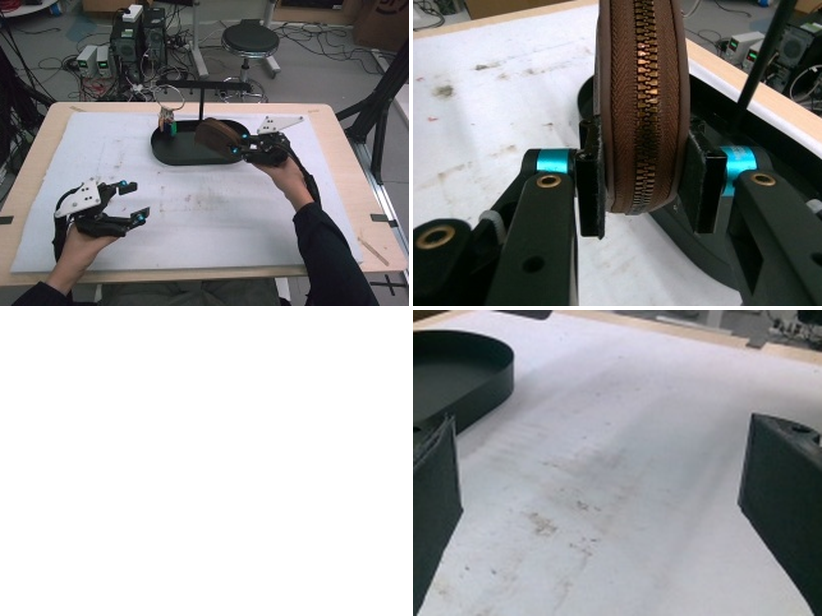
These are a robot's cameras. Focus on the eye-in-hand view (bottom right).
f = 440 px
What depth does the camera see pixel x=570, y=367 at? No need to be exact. Maybe 47 centimetres.
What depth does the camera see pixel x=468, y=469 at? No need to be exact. Maybe 30 centimetres.
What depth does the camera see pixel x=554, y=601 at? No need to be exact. Maybe 22 centimetres.
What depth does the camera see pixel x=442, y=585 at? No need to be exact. Maybe 21 centimetres.
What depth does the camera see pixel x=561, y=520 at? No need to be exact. Maybe 27 centimetres.
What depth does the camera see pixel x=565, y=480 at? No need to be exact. Maybe 30 centimetres.
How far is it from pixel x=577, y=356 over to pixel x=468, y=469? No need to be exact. Best guess: 24 centimetres.
